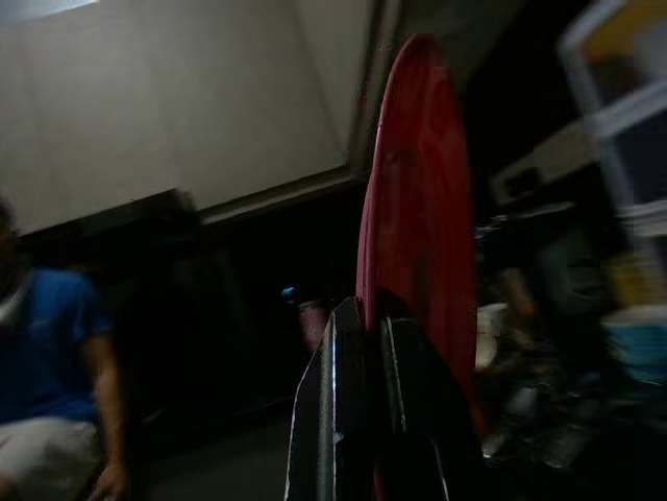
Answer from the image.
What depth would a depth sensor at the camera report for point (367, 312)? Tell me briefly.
Close to 93 mm.
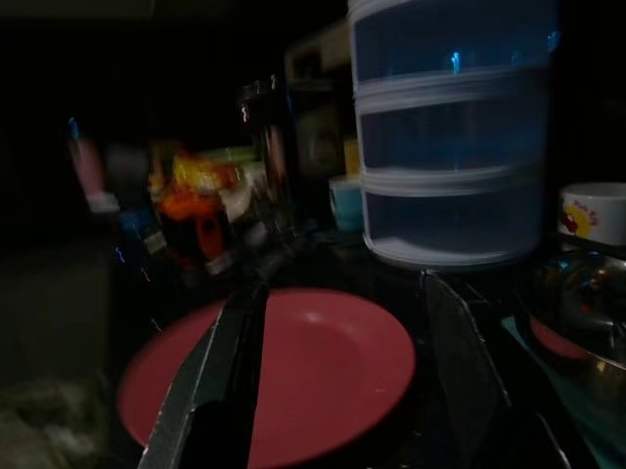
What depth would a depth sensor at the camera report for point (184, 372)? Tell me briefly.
Close to 73 mm.
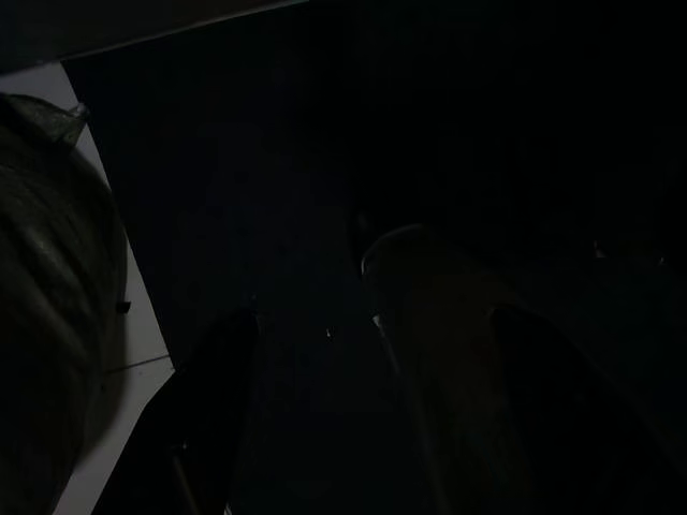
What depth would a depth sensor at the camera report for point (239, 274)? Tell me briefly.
Close to 502 mm.
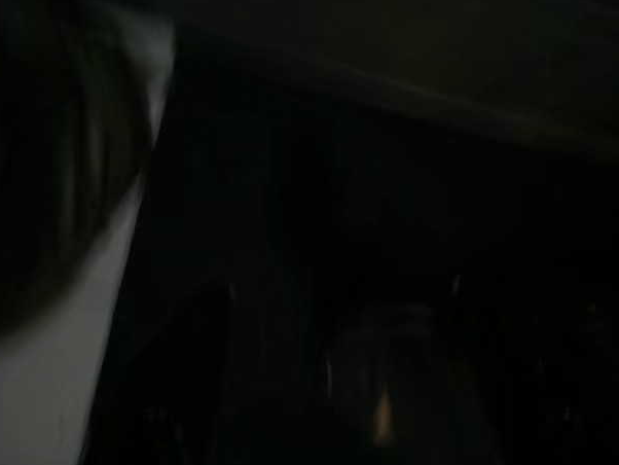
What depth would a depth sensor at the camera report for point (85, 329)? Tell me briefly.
Close to 509 mm.
